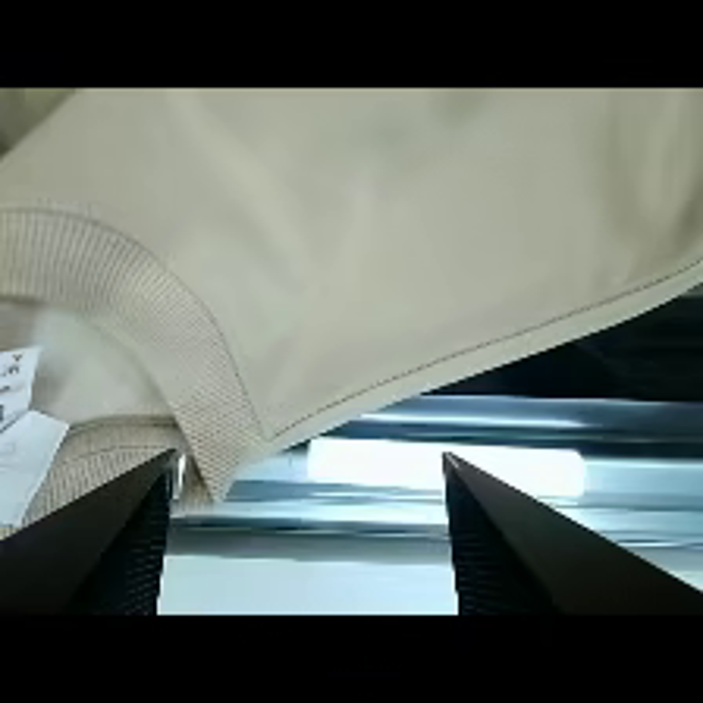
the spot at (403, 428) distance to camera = 27.4 cm
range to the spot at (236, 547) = 30.0 cm
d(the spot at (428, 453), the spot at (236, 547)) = 9.0 cm
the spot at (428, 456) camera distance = 27.7 cm
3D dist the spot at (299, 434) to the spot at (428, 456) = 5.0 cm
